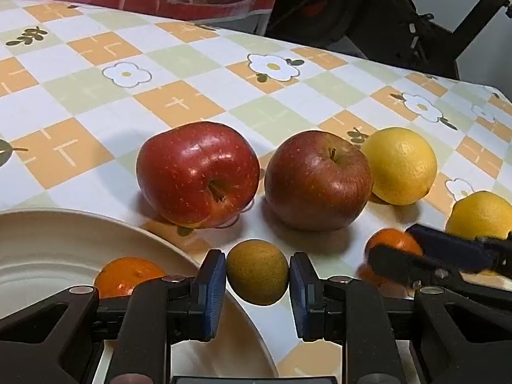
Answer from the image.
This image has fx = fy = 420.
Q1. Scanning this photo from top to bottom, which do you reach first, the small brownish-green fruit at pixel (x=255, y=264) or the darker red apple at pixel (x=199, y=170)?
a. the darker red apple b. the small brownish-green fruit
A1. a

Q2. Sliding the camera sideways to centre the beige plate at pixel (x=18, y=257), which way should it move, left or right?
a. right b. left
A2. b

